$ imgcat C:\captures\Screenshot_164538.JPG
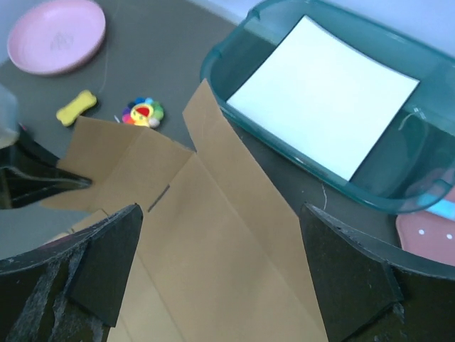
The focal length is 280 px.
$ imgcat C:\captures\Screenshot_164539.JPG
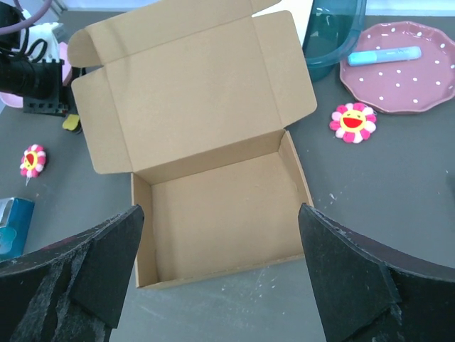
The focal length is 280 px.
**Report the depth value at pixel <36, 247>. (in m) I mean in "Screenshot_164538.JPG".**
0.420 m, roughly.

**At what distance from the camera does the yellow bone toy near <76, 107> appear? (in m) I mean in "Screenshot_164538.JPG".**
It's about 0.485 m away.

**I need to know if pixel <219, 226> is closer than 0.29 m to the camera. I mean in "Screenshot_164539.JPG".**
Nope.

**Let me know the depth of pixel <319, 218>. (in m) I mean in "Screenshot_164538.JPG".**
Close to 0.123 m.

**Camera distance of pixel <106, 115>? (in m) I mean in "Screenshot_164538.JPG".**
The camera is 0.496 m from pixel <106, 115>.

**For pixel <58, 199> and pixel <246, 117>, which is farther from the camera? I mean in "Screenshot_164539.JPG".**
Pixel <58, 199>.

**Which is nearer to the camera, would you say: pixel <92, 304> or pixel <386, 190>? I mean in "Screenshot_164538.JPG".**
It looks like pixel <92, 304> is nearer.

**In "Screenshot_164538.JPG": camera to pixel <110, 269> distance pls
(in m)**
The camera is 0.107 m from pixel <110, 269>.

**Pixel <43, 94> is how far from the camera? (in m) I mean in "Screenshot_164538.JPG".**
0.528 m from the camera.

